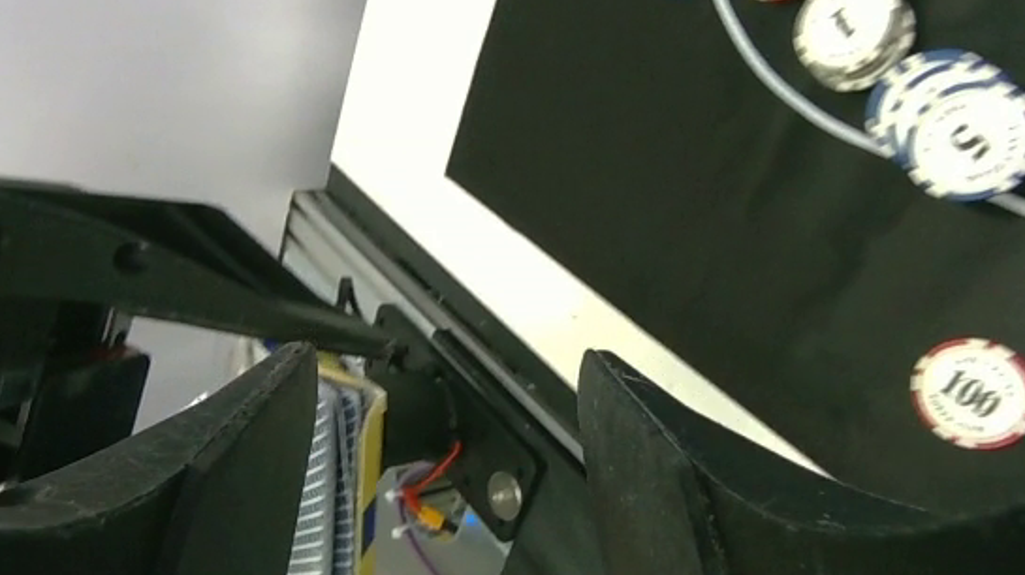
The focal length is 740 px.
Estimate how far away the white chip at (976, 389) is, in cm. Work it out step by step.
True size: about 3.9 cm
Edge pixels: (976, 339), (976, 448)
Apparent size = 448 - 339 = 109 px
Depth = focal length * true size / apparent size = 740 * 3.9 / 109 = 26.5 cm
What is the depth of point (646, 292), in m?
0.389
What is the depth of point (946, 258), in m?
0.275
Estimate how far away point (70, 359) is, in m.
0.218
